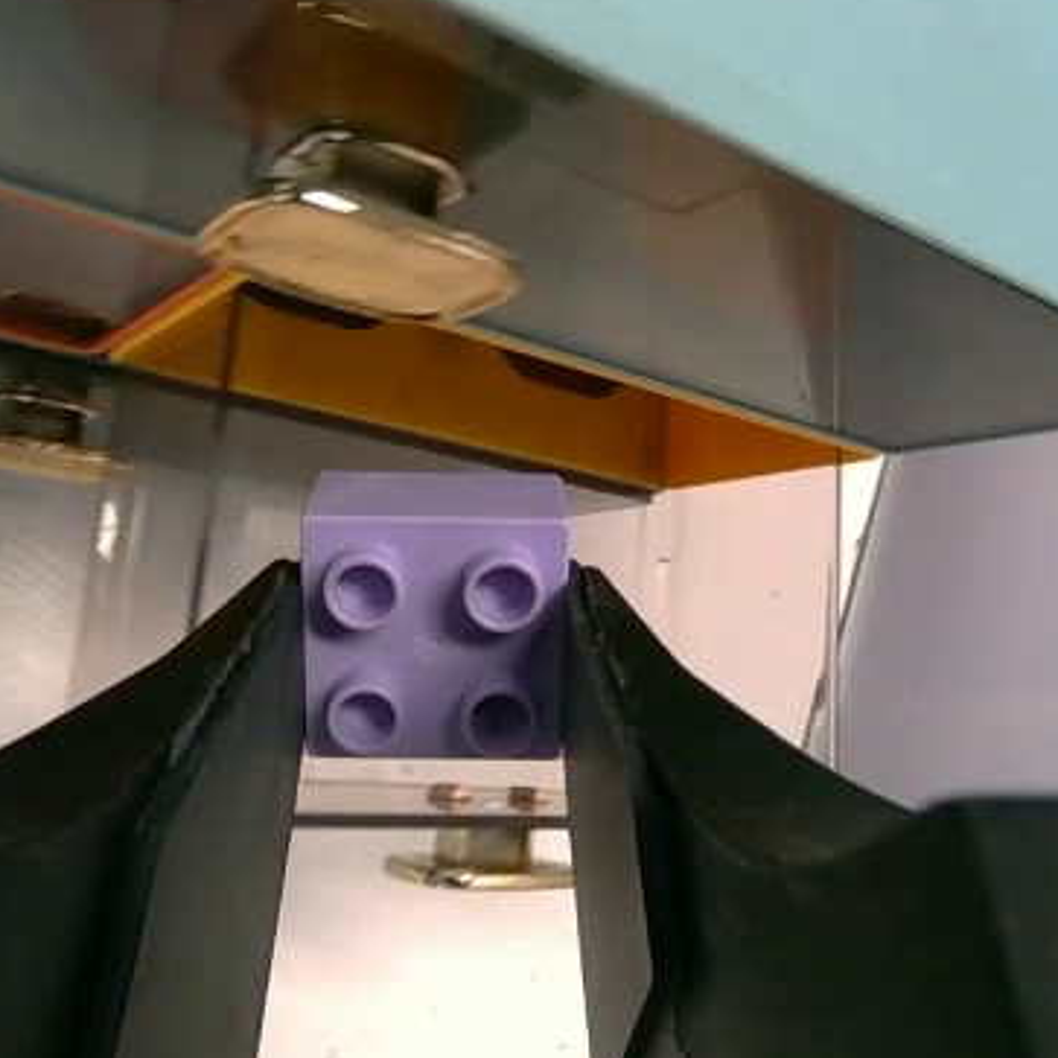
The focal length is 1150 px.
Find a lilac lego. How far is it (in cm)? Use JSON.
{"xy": [435, 575], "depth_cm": 13.1}
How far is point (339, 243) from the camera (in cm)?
13.7
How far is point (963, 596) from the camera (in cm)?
53.4
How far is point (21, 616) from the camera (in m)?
0.298
